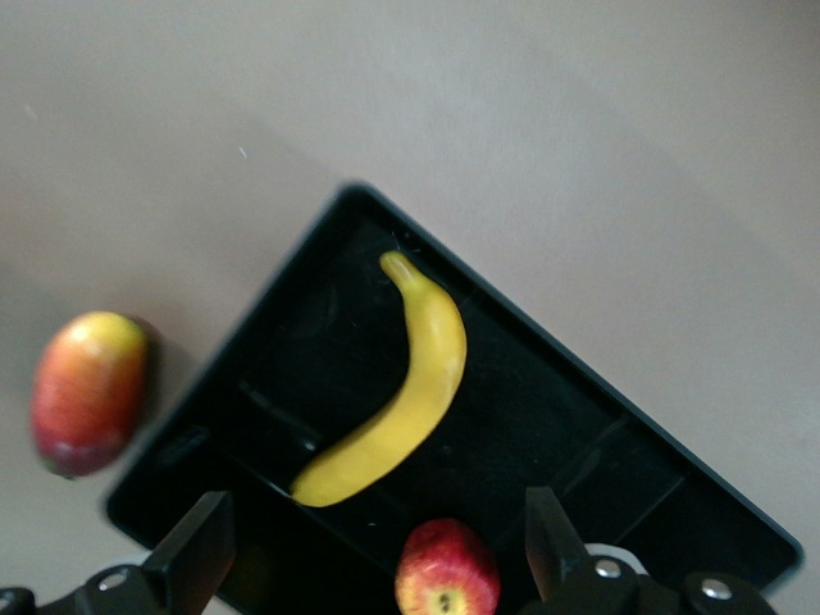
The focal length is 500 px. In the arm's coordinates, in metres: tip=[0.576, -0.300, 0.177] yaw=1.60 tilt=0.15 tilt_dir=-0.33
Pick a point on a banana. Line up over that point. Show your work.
Banana: pixel (431, 372)
Going straight down, the gripper lands at: (410, 353)
Offset right in the image ≈ 0.014 m
Offset up in the image ≈ -0.010 m
Image right, in the arm's axes = (cos(yaw), sin(yaw)) = (cos(1.60), sin(1.60)) = (-0.029, 1.000)
Image up, in the arm's axes = (-sin(yaw), cos(yaw)) = (-1.000, -0.029)
Move = offset right · image right + offset up · image up = 0.014 · (-0.029, 1.000) + (-0.010) · (-1.000, -0.029) = (0.010, 0.014) m
New position = tip + move = (0.576, -0.300) + (0.010, 0.014) = (0.586, -0.286) m
Length of the move = √(0.010² + 0.014²) = 0.017 m
Lined up already (within 0.02 m)? 0.017 < 0.02, so yes
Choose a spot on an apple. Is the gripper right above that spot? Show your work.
Apple: pixel (443, 573)
Going straight down, the gripper lands at: (410, 353)
Offset right in the image ≈ 0.021 m
Offset up in the image ≈ -0.139 m
Image right, in the arm's axes = (cos(yaw), sin(yaw)) = (cos(1.60), sin(1.60)) = (-0.029, 1.000)
Image up, in the arm's axes = (-sin(yaw), cos(yaw)) = (-1.000, -0.029)
Move = offset right · image right + offset up · image up = 0.021 · (-0.029, 1.000) + (-0.139) · (-1.000, -0.029) = (0.138, 0.025) m
New position = tip + move = (0.576, -0.300) + (0.138, 0.025) = (0.714, -0.275) m
Length of the move = √(0.138² + 0.025²) = 0.140 m
Lined up (within 0.02 m)? 0.140 ≥ 0.02, so no
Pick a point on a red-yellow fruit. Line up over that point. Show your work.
Red-yellow fruit: pixel (87, 391)
Going straight down, the gripper lands at: (410, 353)
Offset right in the image ≈ -0.208 m
Offset up in the image ≈ -0.019 m
Image right, in the arm's axes = (cos(yaw), sin(yaw)) = (cos(1.60), sin(1.60)) = (-0.029, 1.000)
Image up, in the arm's axes = (-sin(yaw), cos(yaw)) = (-1.000, -0.029)
Move = offset right · image right + offset up · image up = -0.208 · (-0.029, 1.000) + (-0.019) · (-1.000, -0.029) = (0.025, -0.207) m
New position = tip + move = (0.576, -0.300) + (0.025, -0.207) = (0.601, -0.507) m
Length of the move = √(0.025² + (-0.207)²) = 0.209 m
Lined up already (within 0.02 m)? 0.209 ≥ 0.02, so no
